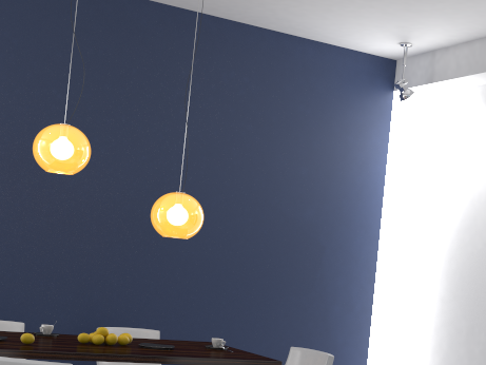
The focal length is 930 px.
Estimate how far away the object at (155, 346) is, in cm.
623.0
